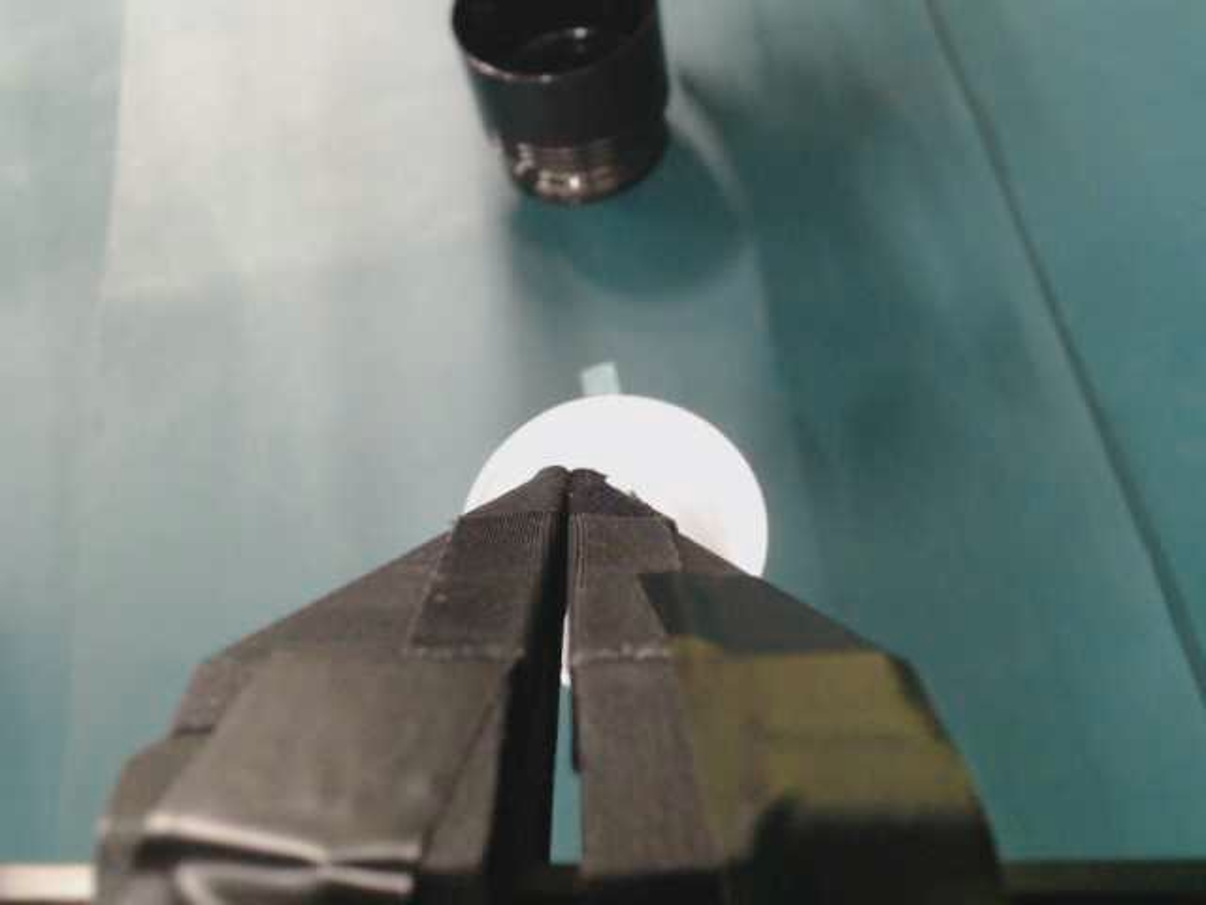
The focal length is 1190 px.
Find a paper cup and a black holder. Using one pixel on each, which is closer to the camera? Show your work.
Paper cup: pixel (707, 500), depth ~ 31.4 cm
Black holder: pixel (562, 85), depth ~ 38.5 cm
Depths: 31.4 < 38.5
Answer: paper cup
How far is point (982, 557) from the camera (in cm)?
35.6
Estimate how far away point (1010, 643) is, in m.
0.342
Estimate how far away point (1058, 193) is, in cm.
41.6
